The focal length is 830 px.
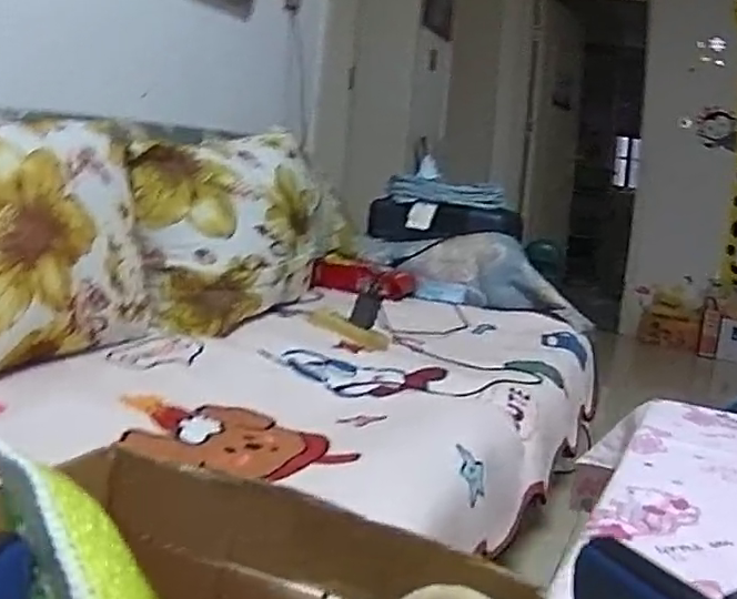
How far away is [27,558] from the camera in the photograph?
119 millimetres

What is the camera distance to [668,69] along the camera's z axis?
3.751 meters

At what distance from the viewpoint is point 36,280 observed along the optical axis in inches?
37.87

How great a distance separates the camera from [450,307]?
183.6 cm

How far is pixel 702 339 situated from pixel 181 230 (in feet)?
9.855

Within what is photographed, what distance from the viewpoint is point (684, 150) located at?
377.9cm

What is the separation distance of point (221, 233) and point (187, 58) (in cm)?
55.3

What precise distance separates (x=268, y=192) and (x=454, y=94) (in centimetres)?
250.8

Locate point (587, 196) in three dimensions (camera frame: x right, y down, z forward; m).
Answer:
(1.245, -0.588, 4.592)

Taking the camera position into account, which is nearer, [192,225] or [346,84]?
[192,225]

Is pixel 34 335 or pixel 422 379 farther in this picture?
pixel 422 379

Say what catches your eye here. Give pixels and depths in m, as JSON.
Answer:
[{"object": "open brown cardboard box", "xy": [315, 537], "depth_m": 0.321}]

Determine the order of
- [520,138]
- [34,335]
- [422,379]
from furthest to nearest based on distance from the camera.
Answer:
[520,138]
[422,379]
[34,335]

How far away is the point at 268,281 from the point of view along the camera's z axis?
148.0cm

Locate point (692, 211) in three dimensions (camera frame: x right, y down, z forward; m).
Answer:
(1.561, -0.437, 3.790)

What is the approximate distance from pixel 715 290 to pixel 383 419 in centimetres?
316.2

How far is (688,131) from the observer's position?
3.760 m

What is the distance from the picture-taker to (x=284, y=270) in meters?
1.541
